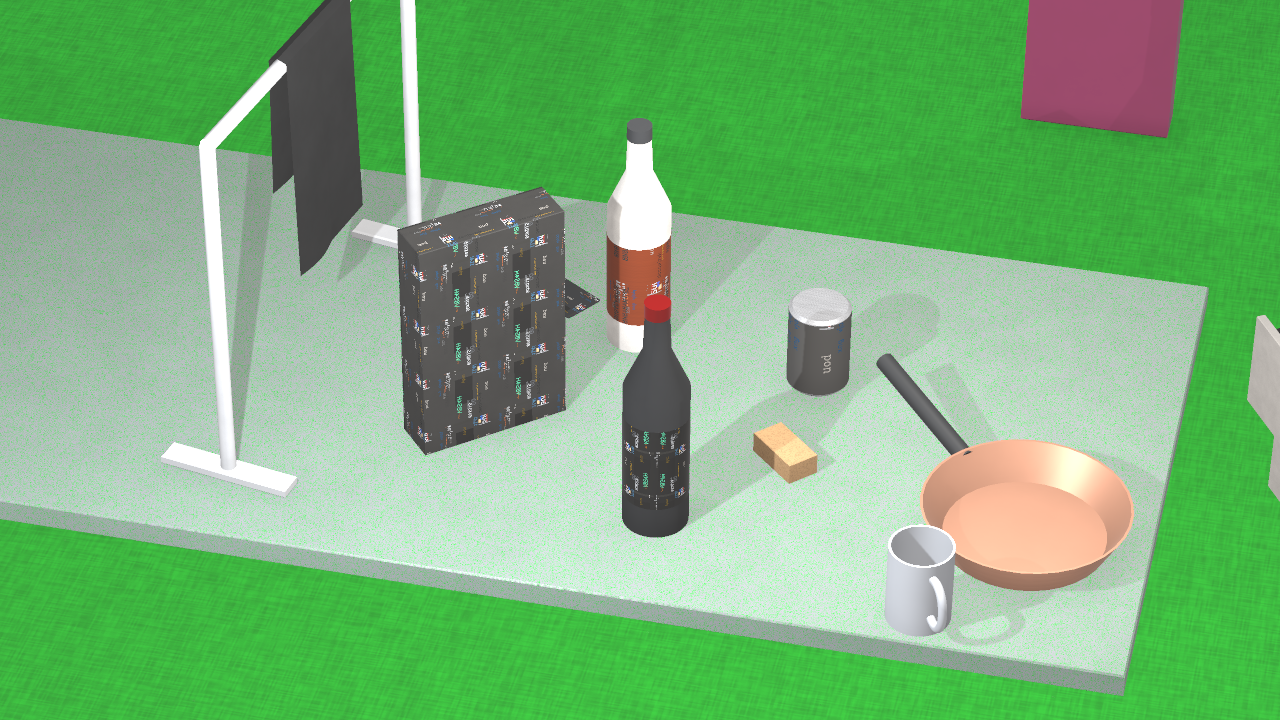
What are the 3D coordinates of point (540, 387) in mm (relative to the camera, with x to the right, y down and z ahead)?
(-116, 32, 4877)

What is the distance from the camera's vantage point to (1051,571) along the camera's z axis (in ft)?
15.15

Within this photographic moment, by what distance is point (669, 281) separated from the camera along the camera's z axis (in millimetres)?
4979

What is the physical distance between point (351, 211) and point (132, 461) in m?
0.39

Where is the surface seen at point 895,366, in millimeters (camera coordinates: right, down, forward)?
(297, 8, 4871)

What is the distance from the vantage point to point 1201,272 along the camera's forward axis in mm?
6586

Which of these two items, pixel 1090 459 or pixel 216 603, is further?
pixel 216 603

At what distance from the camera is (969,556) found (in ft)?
15.43

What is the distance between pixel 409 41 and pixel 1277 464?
1.37 metres

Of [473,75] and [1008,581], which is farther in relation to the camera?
[473,75]

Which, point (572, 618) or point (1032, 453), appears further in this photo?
point (572, 618)

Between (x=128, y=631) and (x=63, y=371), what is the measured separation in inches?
38.70

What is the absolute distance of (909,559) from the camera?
4622mm

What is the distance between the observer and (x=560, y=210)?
15.569 feet

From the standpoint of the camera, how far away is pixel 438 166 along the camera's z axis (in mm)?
6807

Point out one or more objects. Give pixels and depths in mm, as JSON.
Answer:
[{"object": "bottle", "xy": [656, 431], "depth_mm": 4640}]

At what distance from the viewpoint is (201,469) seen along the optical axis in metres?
4.81

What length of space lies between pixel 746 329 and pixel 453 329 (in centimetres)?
44.4
